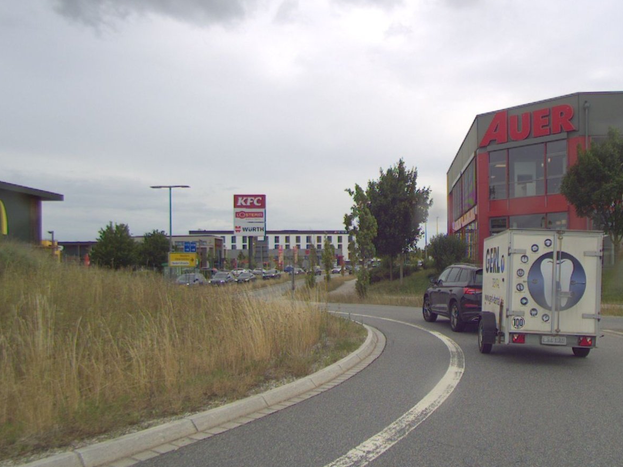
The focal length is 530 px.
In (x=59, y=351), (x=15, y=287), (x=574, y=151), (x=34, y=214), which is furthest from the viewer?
(x=34, y=214)

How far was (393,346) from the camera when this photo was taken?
30.1 ft

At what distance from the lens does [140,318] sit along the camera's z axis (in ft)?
30.3

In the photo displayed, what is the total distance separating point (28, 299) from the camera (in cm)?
899

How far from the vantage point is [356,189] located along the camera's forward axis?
1125 inches

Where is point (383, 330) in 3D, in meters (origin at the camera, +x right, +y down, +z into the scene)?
(1.66, 2.13, 11.81)

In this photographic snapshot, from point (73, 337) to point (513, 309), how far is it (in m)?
6.03

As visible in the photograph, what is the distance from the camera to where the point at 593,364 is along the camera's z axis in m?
7.28

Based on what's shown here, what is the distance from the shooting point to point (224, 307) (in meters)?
11.0

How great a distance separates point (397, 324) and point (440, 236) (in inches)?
955

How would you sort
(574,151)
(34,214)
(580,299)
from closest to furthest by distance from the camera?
(580,299) < (574,151) < (34,214)

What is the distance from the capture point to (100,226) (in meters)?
60.3

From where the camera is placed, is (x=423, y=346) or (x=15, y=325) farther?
(x=423, y=346)

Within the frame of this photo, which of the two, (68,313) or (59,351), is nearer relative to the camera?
(59,351)

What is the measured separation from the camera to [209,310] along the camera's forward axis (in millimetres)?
9967

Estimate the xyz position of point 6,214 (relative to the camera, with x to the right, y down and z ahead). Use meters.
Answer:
(-27.96, -1.57, 52.95)

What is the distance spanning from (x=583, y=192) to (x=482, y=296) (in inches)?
720

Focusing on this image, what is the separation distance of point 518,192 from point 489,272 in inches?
1090

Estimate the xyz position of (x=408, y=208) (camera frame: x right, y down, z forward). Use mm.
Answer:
(6293, -1527, 33351)

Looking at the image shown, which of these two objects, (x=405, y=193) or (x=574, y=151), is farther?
(x=405, y=193)

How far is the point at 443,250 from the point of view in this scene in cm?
3612

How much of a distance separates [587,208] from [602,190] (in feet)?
4.38

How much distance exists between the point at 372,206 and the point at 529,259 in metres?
26.8
